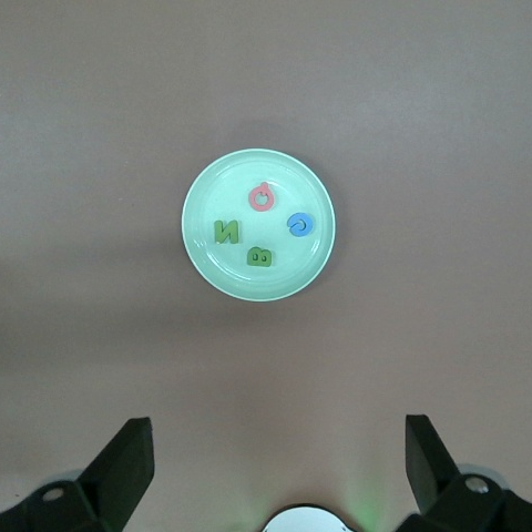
### Give your best guess for how wide the mint green plate is. Report lengths in cm. Digits only.
19.8

